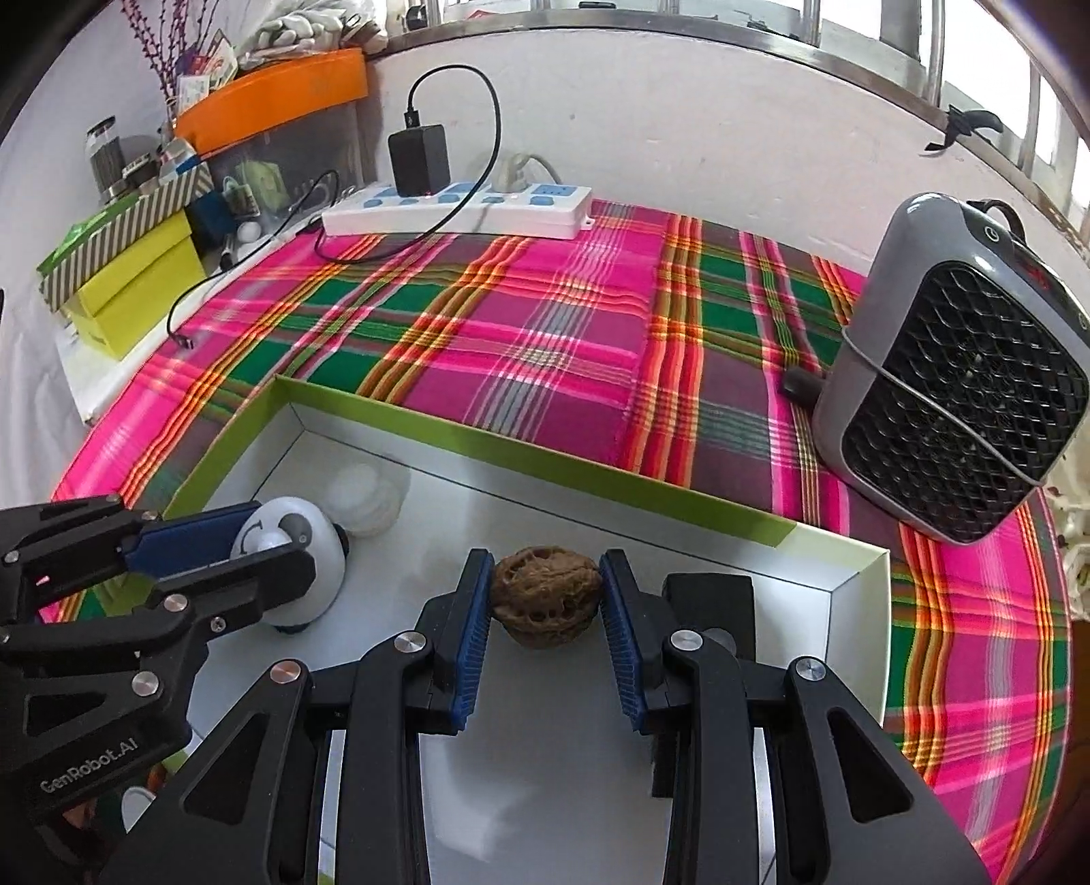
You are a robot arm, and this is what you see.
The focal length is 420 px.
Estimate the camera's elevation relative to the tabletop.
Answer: approximately 0.130 metres
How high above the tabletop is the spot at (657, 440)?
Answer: approximately 0.000 metres
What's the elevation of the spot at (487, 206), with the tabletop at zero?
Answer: approximately 0.024 metres
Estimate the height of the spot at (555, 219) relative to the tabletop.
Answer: approximately 0.018 metres
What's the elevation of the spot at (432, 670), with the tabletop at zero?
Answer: approximately 0.046 metres
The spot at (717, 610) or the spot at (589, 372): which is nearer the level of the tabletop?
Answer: the spot at (589, 372)
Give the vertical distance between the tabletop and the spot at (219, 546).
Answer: approximately 0.026 metres
